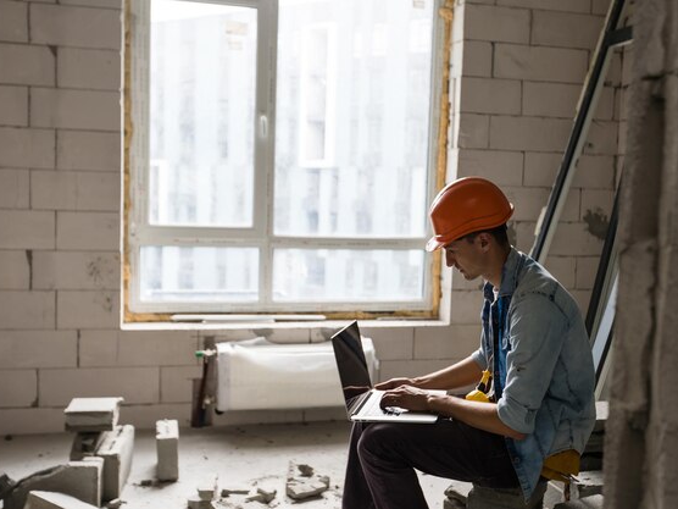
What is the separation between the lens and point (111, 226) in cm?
384

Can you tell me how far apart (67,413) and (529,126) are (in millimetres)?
2878

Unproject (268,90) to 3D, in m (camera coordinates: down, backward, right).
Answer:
(-0.90, -4.10, -0.39)

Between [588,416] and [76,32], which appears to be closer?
[588,416]

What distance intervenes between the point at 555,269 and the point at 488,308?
2.26 m

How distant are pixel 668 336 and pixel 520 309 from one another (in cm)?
100

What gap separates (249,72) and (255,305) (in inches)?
51.2

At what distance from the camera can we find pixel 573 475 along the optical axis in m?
2.17

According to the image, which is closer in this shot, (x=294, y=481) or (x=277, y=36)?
(x=294, y=481)

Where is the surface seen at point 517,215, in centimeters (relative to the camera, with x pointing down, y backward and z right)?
(-23, -429, 103)

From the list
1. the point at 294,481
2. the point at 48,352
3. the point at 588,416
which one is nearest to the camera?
the point at 588,416

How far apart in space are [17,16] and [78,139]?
0.65 metres

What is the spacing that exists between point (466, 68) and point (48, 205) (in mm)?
2350

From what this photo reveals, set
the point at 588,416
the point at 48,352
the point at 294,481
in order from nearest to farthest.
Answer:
the point at 588,416, the point at 294,481, the point at 48,352

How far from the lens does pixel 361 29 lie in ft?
13.7

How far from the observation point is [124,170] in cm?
400

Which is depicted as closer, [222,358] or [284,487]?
[284,487]

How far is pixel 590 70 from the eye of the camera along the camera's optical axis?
166 inches

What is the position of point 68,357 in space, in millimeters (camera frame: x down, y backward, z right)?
(526, -3832, -1388)

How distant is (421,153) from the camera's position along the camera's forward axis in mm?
4355

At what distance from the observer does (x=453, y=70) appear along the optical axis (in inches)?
168

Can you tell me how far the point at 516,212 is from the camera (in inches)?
169

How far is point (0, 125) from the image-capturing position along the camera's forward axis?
369cm
